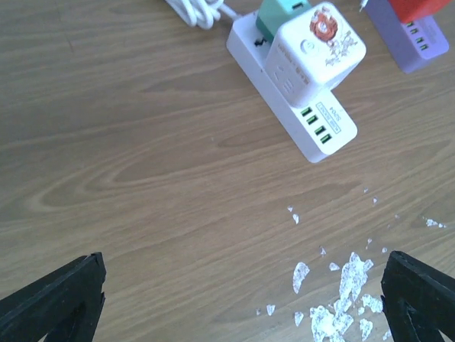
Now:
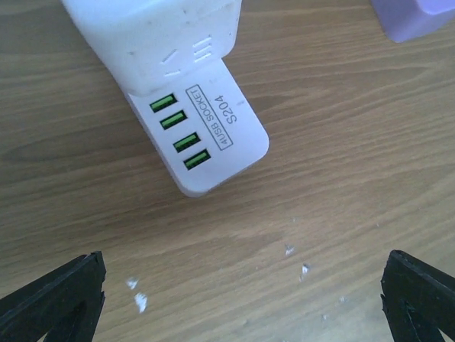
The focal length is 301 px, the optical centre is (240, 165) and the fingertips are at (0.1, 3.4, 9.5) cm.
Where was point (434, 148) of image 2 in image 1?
[434, 132]
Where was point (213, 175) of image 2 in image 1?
[333, 146]
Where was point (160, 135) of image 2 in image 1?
[308, 127]
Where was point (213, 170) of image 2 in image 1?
[333, 144]
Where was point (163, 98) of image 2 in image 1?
[306, 109]
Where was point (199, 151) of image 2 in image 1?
[326, 135]
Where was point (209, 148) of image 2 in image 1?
[330, 133]
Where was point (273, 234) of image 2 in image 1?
[356, 181]
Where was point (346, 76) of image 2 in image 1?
[381, 94]
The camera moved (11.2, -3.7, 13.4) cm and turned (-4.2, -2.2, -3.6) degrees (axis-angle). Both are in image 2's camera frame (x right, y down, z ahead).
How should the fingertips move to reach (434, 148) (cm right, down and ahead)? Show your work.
Match in image 1: (434, 132)
Lens distortion: small
With the camera's turn undone = (434, 132) rotated by (4.2, 2.2, 3.6) degrees = (455, 121)
Disparity in y = 121 − 148 = -27 px
Pixels from centre = 121 − 165 = -44 px
Depth = (focal length × move down − pixels from centre × move ahead) ÷ disparity = (301 × (-3.7) − (-44) × 13.4) ÷ (-27) = (-1113.7 − (-589.6)) ÷ (-27) = -524.1 ÷ (-27) = 19.4 cm
Right of the camera ≈ 12.7 cm
Down from the camera ≈ -1.1 cm
Offset = (right, down, depth) − fingertips = (12.7, -1.1, 19.4) − (0.1, 3.4, 9.5) = (12.6, -4.5, 9.9) cm
Between the fingers? no
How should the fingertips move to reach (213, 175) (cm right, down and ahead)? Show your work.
Match in image 1: (333, 146)
Lens distortion: small
With the camera's turn undone = (333, 146) rotated by (4.2, 2.2, 3.6) degrees = (348, 130)
Disparity in x = 348 − 213 = 135 px
Pixels from centre = 348 − 240 = 108 px
Depth = (focal length × move right − pixels from centre × move ahead) ÷ disparity = (301 × 11.2 − 108 × 13.4) ÷ 135 = (3371.2 − 1447.2) ÷ 135 = 1924 ÷ 135 = 14.3 cm
Right of the camera = (x − centre x) × depth ÷ focal length = (213 − 240) × 14.3 ÷ 301 = -1.3 cm
Down from the camera = (y − centre y) × depth ÷ focal length = (175 − 165) × 14.3 ÷ 301 = 0.5 cm
Offset = (right, down, depth) − fingertips = (-1.3, 0.5, 14.3) − (0.1, 3.4, 9.5) = (-1.4, -2.9, 4.8) cm
Between the fingers? no
